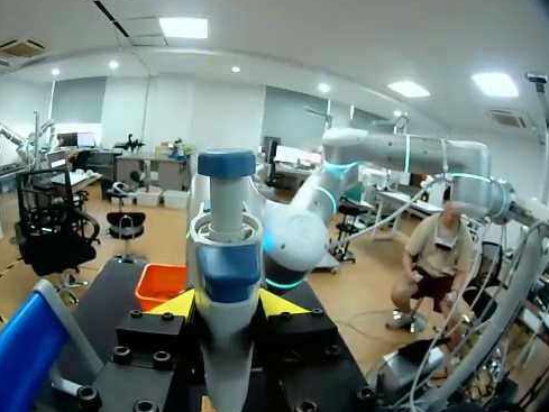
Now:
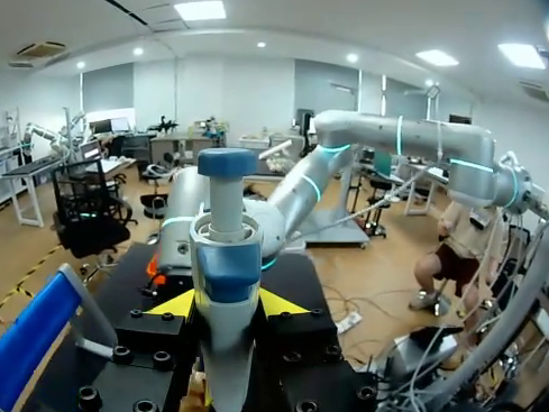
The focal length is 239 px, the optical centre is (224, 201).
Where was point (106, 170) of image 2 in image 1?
[72, 182]
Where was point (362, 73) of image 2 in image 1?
[330, 103]
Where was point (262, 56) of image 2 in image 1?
[234, 81]
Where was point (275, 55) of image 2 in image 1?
[248, 81]
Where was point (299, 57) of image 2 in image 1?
[270, 85]
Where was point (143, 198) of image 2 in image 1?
[110, 215]
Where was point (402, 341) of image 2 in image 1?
[391, 358]
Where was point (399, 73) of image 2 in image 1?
[367, 103]
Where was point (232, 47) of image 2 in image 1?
[207, 70]
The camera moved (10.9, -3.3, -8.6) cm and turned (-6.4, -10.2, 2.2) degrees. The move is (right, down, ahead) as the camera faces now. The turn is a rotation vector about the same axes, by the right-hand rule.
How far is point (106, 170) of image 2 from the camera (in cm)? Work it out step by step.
Same point in image 1: (72, 182)
Lens distortion: too large to triangulate
Depth by eye ≈ 199.8 cm
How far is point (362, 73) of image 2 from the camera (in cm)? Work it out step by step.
Same point in image 1: (330, 103)
Lens distortion: too large to triangulate
Depth by eye ≈ 446.6 cm
